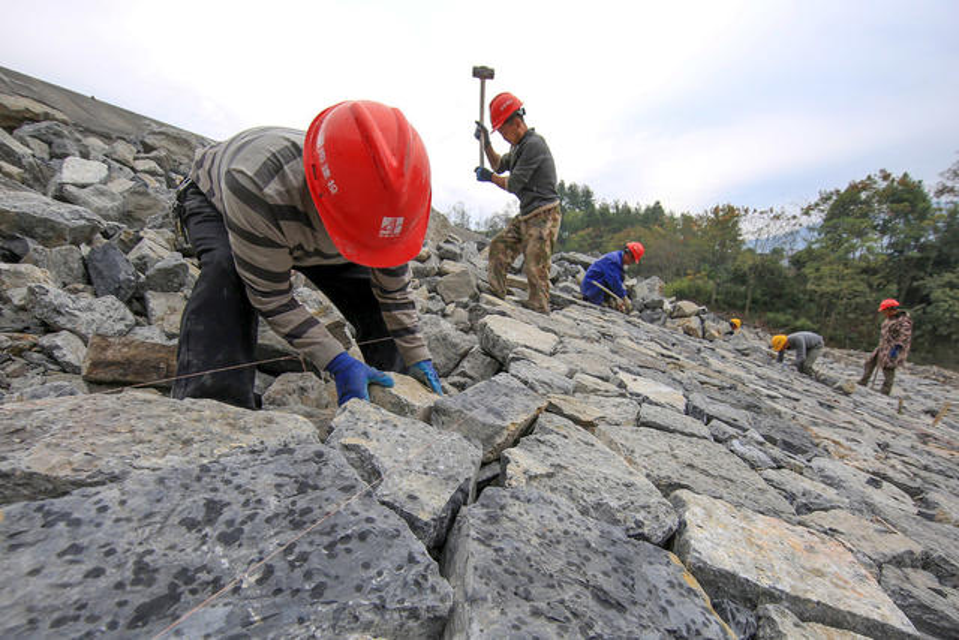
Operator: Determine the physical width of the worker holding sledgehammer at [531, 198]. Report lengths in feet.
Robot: 1.7 ft.
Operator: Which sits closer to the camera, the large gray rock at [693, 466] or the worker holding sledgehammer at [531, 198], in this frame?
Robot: The large gray rock.
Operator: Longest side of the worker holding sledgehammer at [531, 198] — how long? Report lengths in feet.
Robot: 4.7 ft.
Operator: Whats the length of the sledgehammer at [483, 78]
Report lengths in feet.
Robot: 2.3 ft.
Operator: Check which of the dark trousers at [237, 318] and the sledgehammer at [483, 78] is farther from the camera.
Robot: The sledgehammer.
